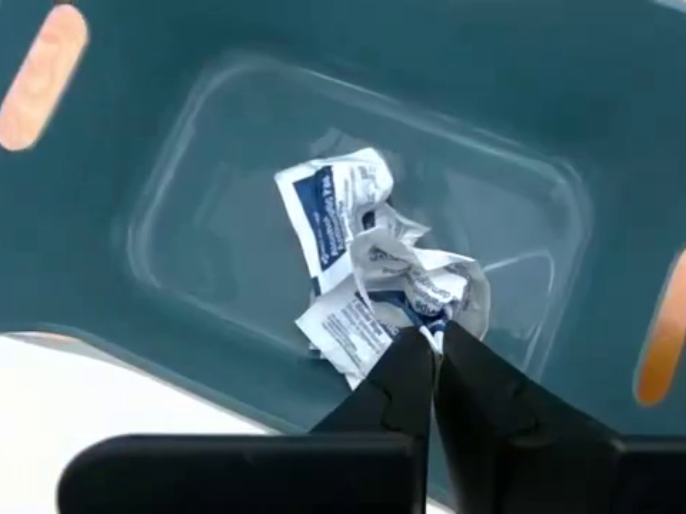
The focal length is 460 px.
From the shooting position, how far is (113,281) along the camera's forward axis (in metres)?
0.19

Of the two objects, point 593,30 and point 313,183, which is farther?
point 313,183

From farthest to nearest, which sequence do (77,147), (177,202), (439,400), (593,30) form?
(177,202) → (77,147) → (593,30) → (439,400)

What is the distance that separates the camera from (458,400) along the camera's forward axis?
0.250 feet

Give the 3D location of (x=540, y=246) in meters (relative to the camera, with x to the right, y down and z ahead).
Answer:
(0.081, -0.004, 0.182)

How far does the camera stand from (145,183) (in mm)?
198

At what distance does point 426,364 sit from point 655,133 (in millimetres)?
123

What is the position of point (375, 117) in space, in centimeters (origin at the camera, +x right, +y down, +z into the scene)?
(1.4, -5.9, 19.7)

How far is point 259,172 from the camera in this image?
200mm

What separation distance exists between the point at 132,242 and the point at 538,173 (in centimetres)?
17.0

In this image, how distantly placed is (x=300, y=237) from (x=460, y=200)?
0.07 m

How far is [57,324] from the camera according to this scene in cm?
14.5

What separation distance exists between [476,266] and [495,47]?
0.08 meters

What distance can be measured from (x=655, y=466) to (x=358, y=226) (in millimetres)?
147

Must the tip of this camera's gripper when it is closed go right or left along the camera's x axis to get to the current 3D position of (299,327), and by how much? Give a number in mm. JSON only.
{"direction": "left", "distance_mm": 37}

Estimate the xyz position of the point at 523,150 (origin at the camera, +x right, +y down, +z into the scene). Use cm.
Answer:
(7.4, -4.4, 18.4)

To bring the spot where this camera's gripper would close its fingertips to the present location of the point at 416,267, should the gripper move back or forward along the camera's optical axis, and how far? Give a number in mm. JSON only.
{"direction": "forward", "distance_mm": 65}

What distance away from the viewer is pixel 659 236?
0.451ft

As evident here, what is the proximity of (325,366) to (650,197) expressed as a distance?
0.448ft

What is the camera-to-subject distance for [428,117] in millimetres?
192

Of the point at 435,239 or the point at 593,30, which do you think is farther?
the point at 435,239

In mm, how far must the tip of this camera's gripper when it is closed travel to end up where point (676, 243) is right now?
84

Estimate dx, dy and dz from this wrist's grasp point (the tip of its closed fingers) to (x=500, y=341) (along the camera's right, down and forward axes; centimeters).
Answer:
(4.4, 1.5, 7.2)

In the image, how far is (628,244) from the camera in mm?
157

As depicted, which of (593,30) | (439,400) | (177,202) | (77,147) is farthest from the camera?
(177,202)

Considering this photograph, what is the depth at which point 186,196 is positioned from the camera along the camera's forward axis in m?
0.20

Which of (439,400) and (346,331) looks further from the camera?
(346,331)
